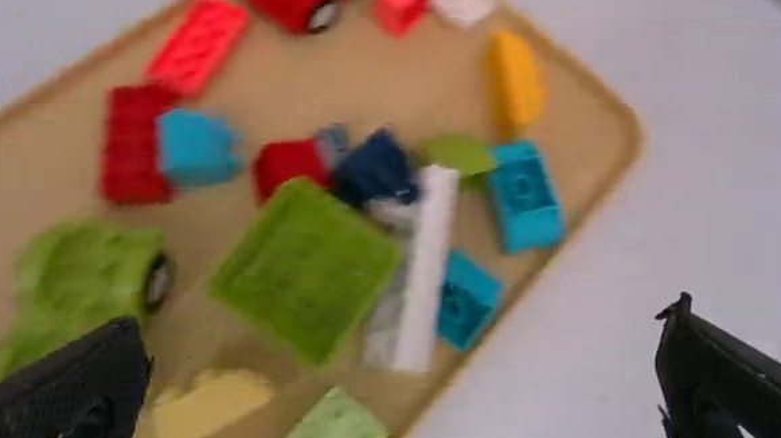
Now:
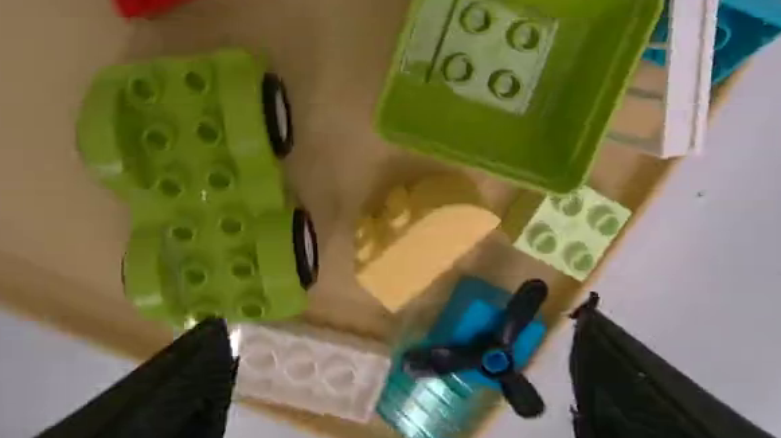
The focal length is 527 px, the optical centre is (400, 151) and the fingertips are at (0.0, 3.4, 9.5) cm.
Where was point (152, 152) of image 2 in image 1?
[62, 279]
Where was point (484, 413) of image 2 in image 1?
out of view
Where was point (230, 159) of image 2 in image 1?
[108, 297]
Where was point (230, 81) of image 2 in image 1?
[137, 246]
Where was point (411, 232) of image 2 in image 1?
[206, 385]
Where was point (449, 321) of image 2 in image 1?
out of view
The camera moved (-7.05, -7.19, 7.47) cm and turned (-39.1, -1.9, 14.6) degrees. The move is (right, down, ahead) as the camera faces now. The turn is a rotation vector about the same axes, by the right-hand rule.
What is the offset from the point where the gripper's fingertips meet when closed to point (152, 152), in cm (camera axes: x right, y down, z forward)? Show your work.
Match in image 1: (62, 279)
Lens distortion: small
Corrected for the turn = (62, 279) rotated by (39.1, 1.9, -14.6) degrees = (76, -9)
Disparity in y = -9 - 152 = -161 px
Pixels from centre = -9 - 151 = -160 px
Depth = (focal length · move down - pixels from centre · move ahead) / disparity = (527 · (-7.19) - (-160) · 7.47) / (-161) = (-3789.13 - (-1195.2)) / (-161) = -2593.93 / (-161) = 16.1 cm
Right of the camera = (x - centre x) · depth / focal length = (152 - 400) · 16.1 / 527 = -7.6 cm
Down from the camera = (y - centre y) · depth / focal length = (152 - 151) · 16.1 / 527 = 0.0 cm
From the fingertips = (right, down, depth) - fingertips = (-7.6, 0.0, 16.1) - (0.0, 3.4, 9.5) = (-7.6, -3.4, 6.6) cm
If I closed now, would that point be between the fingertips? no
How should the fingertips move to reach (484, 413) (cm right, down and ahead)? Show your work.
Match in image 1: out of view, so can't triangulate
Estimated depth ≈ 21.9 cm
Right of the camera = (x - centre x) · depth / focal length = (484 - 400) · 21.9 / 527 = 3.5 cm
Down from the camera = (y - centre y) · depth / focal length = (413 - 151) · 21.9 / 527 = 10.9 cm
From the fingertips = (right, down, depth) - fingertips = (3.5, 10.9, 21.9) - (0.0, 3.4, 9.5) = (3.5, 7.5, 12.4) cm
If I closed now, would that point be between the fingertips? no
